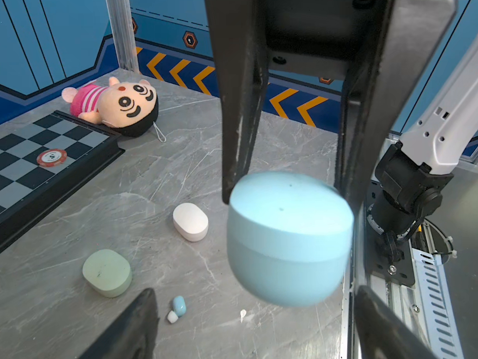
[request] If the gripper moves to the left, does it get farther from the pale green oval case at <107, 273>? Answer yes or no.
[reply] No
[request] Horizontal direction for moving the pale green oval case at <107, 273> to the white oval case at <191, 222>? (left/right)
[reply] Right
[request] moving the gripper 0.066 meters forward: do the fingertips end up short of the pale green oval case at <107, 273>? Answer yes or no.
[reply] Yes
